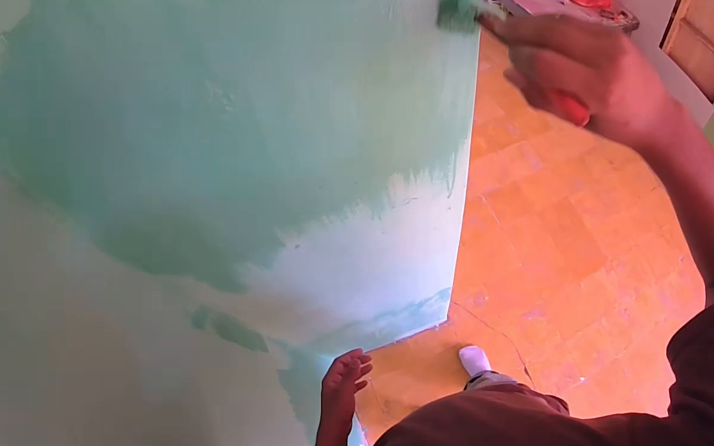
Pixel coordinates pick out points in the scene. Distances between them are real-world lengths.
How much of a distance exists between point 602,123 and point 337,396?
0.481 metres

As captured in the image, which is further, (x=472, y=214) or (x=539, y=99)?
(x=472, y=214)

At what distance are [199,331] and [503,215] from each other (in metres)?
1.478

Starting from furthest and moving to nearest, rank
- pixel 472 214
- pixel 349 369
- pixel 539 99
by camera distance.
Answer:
pixel 472 214 → pixel 349 369 → pixel 539 99

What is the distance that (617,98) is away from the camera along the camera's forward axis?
0.164 m

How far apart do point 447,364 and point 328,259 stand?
1.028 m

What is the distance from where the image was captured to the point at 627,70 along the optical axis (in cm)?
15.9

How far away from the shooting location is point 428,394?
134.3cm

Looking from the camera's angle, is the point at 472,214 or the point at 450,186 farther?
the point at 472,214

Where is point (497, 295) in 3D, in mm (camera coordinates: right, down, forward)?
(611, 327, 1514)

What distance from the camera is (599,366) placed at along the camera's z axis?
1.220 meters

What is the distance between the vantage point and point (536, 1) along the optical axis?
1.857m

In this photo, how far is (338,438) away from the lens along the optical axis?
48.4 cm

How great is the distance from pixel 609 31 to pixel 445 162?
0.335 metres

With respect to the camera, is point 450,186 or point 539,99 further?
point 450,186

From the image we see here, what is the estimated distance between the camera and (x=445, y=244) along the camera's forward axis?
0.745 m

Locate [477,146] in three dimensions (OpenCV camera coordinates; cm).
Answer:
(64.1, -40.3, 185.1)

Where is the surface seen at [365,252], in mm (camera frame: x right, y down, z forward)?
(15, 51, 645)

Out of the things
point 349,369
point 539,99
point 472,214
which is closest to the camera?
point 539,99

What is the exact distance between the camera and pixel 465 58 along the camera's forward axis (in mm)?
338

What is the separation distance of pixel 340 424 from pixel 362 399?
0.964 metres

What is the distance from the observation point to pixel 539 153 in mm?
1760

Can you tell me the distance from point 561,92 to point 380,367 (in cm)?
140.3
